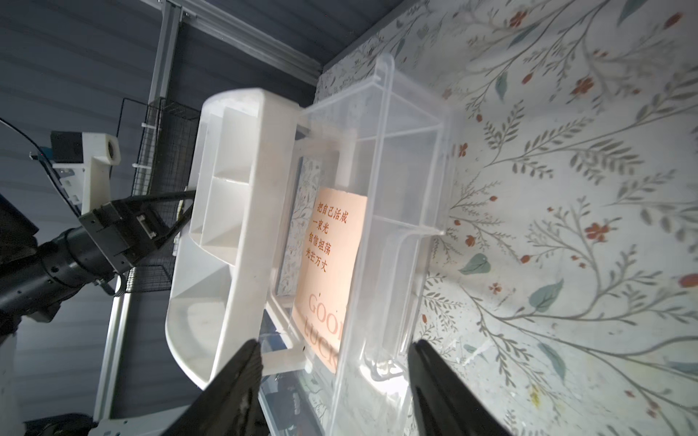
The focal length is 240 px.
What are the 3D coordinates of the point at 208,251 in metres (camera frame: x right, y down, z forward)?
(-0.120, 0.032, 0.226)

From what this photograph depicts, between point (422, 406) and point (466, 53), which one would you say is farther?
point (466, 53)

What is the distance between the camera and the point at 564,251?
197 mm

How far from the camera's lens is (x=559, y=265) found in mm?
199

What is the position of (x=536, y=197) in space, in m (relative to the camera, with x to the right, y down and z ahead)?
(0.179, -0.014, 0.219)

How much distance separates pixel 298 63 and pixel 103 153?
0.591 meters

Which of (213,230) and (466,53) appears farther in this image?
(466,53)

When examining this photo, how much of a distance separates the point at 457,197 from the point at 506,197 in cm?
5.1

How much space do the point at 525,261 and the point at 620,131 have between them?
112 mm

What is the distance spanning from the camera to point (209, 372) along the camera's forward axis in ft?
0.677

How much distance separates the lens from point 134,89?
550mm

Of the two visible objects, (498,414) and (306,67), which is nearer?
(498,414)

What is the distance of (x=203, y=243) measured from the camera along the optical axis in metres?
0.231

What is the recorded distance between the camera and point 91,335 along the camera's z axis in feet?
1.851

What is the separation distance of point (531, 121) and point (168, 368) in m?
0.916

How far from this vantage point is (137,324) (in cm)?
62.1

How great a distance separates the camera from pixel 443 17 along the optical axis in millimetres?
340
